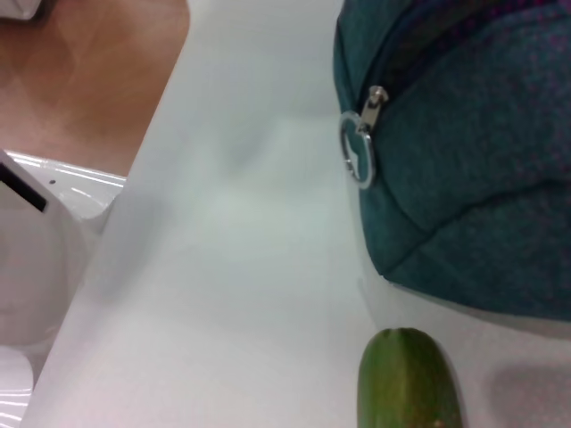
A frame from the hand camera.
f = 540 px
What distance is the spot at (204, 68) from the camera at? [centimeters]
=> 32 centimeters
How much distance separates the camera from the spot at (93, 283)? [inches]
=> 11 inches
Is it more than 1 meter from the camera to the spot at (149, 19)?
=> Yep
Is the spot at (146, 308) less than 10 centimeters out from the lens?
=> Nope
